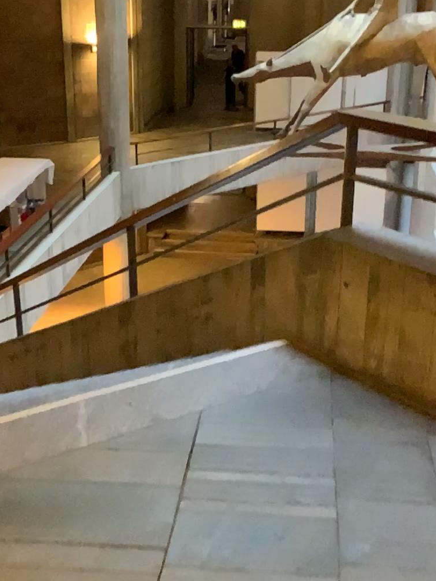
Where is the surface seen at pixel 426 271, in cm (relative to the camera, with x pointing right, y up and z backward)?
(72, 6, -320)

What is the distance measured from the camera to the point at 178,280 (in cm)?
468

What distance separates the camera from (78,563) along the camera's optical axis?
2.39 m

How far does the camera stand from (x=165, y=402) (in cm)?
326

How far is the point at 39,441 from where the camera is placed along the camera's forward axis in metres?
3.00

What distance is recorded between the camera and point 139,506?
104 inches

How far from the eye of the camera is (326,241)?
142 inches

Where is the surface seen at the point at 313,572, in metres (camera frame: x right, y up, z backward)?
(0.24, -0.71, -2.36)

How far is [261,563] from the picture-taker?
2.39 metres

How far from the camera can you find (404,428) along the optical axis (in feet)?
10.2

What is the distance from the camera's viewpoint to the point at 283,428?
309 cm
